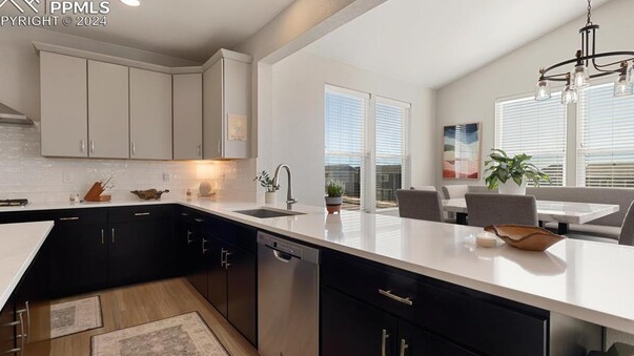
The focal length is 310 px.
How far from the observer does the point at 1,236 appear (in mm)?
1523

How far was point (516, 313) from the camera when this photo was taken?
0.82m

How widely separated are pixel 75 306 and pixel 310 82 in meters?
3.29

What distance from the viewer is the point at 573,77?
2678 millimetres

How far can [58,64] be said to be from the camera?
2.99m

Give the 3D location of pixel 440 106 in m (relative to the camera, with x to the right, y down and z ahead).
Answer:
(2.22, -1.29, 5.69)

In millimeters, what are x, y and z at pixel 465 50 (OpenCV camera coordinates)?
(2125, -1824, 4529)

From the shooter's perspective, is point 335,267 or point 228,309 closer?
point 335,267

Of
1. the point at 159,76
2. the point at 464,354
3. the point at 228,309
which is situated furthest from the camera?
the point at 159,76

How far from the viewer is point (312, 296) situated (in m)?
1.53

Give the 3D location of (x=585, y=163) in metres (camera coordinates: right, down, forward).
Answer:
(3.63, -0.20, 4.29)

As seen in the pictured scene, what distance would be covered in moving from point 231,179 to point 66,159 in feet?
5.60

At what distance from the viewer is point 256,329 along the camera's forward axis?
198 centimetres

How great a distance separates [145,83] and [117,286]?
2.16m

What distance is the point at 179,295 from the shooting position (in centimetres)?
297

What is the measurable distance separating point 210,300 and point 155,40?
9.17 ft

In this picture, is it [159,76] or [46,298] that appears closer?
[46,298]

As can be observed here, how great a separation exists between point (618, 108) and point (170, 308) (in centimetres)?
560

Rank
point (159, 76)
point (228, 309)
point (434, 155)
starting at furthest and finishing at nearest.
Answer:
1. point (434, 155)
2. point (159, 76)
3. point (228, 309)

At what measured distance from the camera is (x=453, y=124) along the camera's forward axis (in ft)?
18.0

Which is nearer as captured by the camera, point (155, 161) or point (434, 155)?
point (155, 161)

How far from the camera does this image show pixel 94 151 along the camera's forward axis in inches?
125

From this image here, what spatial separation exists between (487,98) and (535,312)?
5083mm
